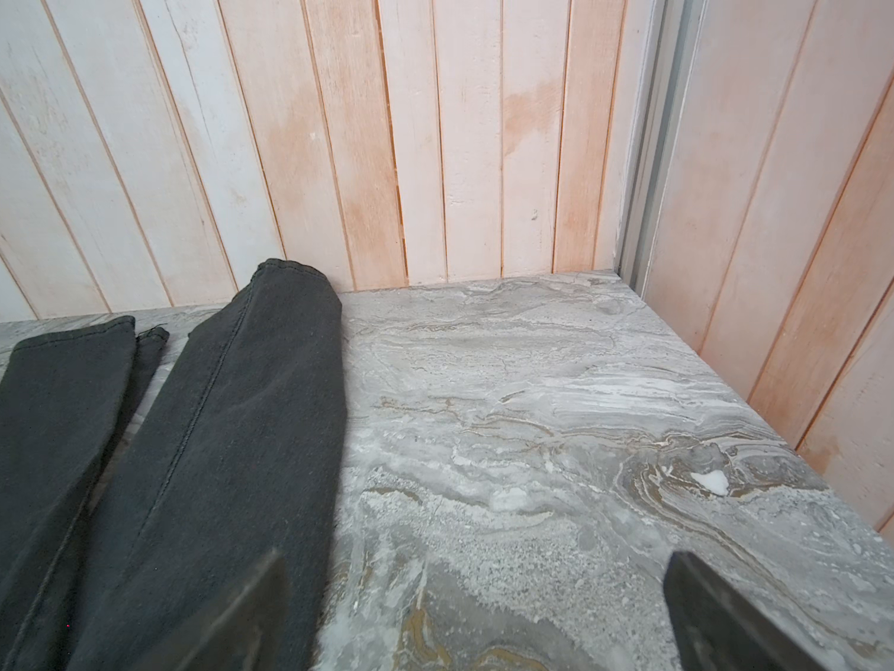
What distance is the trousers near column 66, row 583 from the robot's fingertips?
Approx. 244mm

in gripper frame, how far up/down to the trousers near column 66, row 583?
Down 102mm

